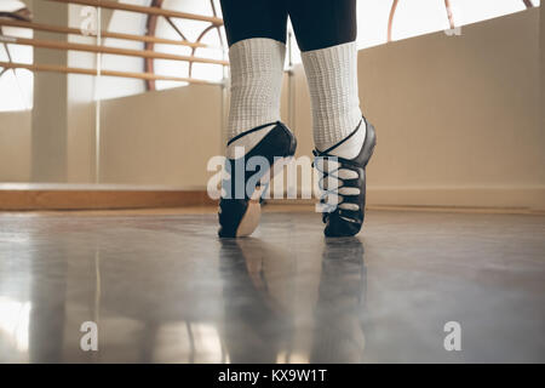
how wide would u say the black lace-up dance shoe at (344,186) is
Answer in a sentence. That'd be about 8 cm.
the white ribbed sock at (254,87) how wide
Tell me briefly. 8 cm or so.
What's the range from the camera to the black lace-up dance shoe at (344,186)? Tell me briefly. Somewhere near 132 cm.
